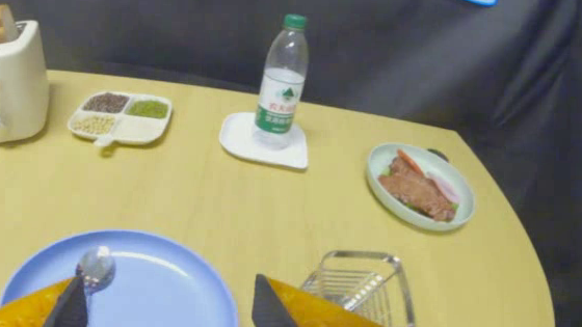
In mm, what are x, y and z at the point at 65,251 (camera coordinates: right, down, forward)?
(-202, 100, 257)

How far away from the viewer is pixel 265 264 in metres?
0.349

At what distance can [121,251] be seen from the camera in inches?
11.43

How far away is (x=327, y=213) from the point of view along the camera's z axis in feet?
1.456

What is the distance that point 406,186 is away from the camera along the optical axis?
485 millimetres

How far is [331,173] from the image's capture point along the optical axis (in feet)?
1.707

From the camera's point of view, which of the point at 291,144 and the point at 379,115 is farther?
the point at 379,115

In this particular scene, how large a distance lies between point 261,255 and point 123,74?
62.4cm

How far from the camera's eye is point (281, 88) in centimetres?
47.4

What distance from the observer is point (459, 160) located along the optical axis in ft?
2.252

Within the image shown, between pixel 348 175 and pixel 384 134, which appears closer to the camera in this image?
pixel 348 175

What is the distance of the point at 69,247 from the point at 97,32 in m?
0.629

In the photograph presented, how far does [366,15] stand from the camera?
0.676 metres

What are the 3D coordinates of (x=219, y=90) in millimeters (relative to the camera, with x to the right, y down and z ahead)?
(-141, -171, 672)

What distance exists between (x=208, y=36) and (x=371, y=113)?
43.9 cm

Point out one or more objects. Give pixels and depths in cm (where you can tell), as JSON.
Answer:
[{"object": "water bottle", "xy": [284, 81]}, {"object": "white coaster", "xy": [239, 142], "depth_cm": 52.2}, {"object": "white toaster", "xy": [0, 81], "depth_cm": 31.3}, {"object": "spoon", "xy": [95, 268], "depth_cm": 26.2}, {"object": "wire cutlery holder", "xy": [359, 279]}]

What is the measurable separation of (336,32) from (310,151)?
1.112 ft

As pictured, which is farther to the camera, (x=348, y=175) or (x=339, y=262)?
(x=348, y=175)
